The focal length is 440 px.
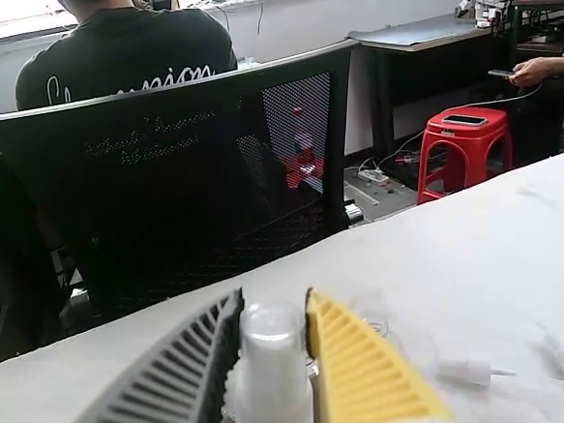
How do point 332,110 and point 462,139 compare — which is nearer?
point 332,110

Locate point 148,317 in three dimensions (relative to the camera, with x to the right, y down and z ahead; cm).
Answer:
(-14.7, 11.7, 48.5)

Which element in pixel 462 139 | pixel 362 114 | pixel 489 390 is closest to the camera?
pixel 489 390

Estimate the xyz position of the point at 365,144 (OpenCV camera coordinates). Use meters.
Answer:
(0.448, -0.360, 2.366)

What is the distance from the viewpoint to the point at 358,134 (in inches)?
91.59

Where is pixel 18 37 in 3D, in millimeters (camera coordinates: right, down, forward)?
(-1038, -687, 1722)

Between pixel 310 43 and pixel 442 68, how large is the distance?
25.08 inches

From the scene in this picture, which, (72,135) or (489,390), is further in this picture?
(72,135)

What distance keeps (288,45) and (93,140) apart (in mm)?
1726

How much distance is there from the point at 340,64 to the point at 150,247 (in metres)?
0.396

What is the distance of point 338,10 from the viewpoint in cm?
210.1

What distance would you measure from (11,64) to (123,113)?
153.9 cm

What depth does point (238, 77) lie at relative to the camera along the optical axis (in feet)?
1.940

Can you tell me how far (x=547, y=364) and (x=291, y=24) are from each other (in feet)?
6.593

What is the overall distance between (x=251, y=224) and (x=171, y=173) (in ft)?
0.525

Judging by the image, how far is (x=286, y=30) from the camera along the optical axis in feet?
6.812

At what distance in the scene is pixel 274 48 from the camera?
2.103 m

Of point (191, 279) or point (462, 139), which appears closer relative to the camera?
point (191, 279)

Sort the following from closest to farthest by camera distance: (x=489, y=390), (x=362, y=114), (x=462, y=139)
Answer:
(x=489, y=390) → (x=462, y=139) → (x=362, y=114)

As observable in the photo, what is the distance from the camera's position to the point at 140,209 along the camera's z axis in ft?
2.111

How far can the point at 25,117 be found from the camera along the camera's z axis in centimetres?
52.3

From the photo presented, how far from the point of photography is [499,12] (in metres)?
1.871

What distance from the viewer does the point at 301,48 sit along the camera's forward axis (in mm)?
2137
